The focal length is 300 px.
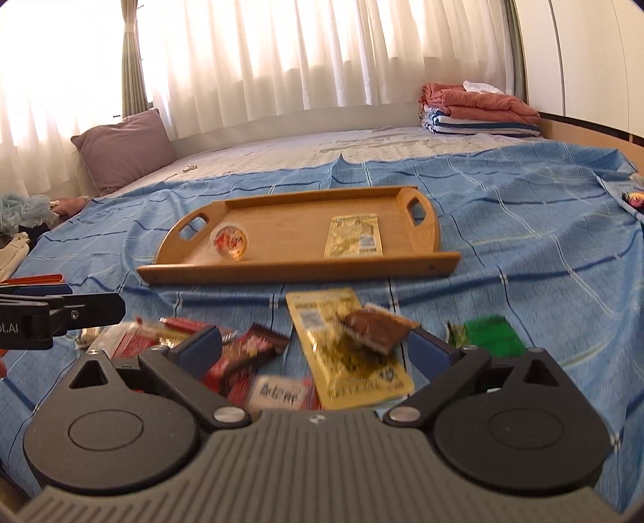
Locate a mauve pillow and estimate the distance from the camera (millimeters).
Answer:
[121,149], 1253 millimeters

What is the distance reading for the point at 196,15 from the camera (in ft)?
4.07

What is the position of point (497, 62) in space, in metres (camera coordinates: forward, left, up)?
(1.230, -1.027, 1.123)

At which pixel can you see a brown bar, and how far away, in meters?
(372, 324), 0.212 meters

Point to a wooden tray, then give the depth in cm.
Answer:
(403, 268), 28.4 cm

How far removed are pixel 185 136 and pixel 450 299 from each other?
187.6cm

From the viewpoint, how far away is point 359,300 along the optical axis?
26.8 cm

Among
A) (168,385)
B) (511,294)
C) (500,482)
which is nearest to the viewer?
(500,482)

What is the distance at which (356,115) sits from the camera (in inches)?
60.02

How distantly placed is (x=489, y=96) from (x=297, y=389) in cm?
141.7

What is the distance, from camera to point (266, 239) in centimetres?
40.2

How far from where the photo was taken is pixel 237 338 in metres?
0.21

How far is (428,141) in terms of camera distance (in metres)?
1.03

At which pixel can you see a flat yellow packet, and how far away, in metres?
[354, 236], 0.362 metres

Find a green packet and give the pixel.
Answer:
(489, 332)

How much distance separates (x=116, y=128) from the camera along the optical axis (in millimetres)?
1221

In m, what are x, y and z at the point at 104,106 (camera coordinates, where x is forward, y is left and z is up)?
(1.230, 1.234, 0.862)

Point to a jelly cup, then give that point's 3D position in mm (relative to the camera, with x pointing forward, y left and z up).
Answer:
(230, 242), at (351, 106, 17)

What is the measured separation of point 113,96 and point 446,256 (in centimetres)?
193.4

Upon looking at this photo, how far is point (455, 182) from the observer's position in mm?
546

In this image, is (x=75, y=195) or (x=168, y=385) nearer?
(x=168, y=385)

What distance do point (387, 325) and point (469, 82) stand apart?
160.3 centimetres

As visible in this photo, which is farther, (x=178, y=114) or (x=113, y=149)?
(x=178, y=114)
